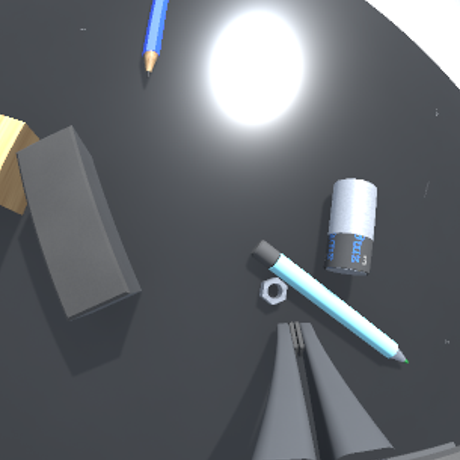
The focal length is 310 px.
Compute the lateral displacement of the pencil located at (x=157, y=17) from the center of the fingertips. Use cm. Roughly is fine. Left: 8 cm
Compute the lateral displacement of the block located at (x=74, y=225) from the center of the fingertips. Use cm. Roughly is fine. Left: 9 cm
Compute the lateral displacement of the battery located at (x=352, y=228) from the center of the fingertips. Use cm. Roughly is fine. Right: 3 cm
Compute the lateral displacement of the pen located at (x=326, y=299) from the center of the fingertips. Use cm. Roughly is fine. Right: 2 cm
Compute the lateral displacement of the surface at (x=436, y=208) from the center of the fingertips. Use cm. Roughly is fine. Right: 12 cm
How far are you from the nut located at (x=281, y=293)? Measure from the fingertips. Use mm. 20 mm
